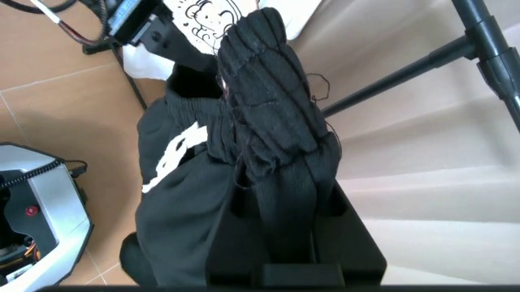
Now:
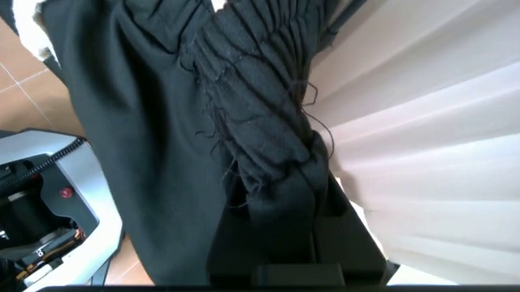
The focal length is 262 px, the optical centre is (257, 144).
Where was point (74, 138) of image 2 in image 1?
[53, 159]
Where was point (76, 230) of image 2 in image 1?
[27, 248]
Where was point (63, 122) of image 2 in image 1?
[38, 137]
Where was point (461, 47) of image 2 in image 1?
[387, 152]
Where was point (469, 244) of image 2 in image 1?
out of view
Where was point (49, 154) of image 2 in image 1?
[24, 171]
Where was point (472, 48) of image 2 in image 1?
[393, 155]
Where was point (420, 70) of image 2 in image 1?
[359, 159]
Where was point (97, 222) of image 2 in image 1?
[57, 243]
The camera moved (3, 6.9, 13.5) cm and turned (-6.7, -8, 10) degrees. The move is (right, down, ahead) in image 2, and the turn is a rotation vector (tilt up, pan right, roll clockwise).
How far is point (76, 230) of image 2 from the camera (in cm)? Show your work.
Match in image 1: (27, 248)
Lens distortion: too large to triangulate
Depth by eye ~ 85.7 cm
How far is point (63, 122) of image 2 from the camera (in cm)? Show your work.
Match in image 1: (38, 137)
Lens distortion: small
Without the rotation = (38, 137) rotated by (6.7, 8, -10) degrees = (93, 140)
Parallax in x = 93 - 63 = 30 px
Pixels from centre = 93 - 257 = -164 px
Depth = (focal length * move right - pixels from centre * move ahead) / parallax = (262 * 3 - (-164) * 13.5) / 30 = (786 - (-2214)) / 30 = 3000 / 30 = 100.0 cm
